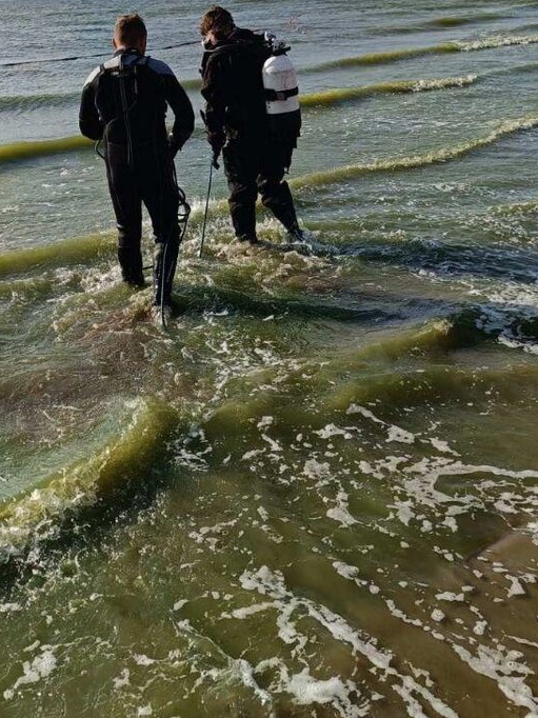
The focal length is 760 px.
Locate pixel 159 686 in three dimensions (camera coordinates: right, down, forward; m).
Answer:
(-0.46, 1.35, 3.35)

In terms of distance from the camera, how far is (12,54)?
35.2 meters

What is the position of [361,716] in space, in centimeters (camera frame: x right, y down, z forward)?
(35, 137, 319)

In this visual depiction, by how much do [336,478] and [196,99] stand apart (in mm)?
19178

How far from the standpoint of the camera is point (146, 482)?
15.2ft

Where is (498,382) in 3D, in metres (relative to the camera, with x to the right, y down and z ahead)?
(1.66, 0.15, 5.70)

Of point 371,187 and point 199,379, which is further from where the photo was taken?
point 371,187

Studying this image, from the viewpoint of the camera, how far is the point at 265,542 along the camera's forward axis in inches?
163

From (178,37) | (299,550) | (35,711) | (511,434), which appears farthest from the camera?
(178,37)

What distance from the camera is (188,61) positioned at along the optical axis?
93.8ft

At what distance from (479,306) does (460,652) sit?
4137 mm

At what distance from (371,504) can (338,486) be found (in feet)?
0.80

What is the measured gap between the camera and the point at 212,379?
5.90 meters

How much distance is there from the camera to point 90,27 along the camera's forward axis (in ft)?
168

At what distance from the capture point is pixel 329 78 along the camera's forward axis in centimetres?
2301

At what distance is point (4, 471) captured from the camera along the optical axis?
16.0 ft

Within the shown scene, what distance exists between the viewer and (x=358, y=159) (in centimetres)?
1341

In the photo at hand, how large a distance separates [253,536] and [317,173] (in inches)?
356

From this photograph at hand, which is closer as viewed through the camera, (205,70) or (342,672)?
(342,672)

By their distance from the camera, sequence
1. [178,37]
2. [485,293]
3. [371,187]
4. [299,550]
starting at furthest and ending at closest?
[178,37] → [371,187] → [485,293] → [299,550]

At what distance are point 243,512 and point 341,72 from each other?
22.5m

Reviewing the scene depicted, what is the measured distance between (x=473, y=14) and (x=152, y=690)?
161 feet

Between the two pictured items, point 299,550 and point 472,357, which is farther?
point 472,357
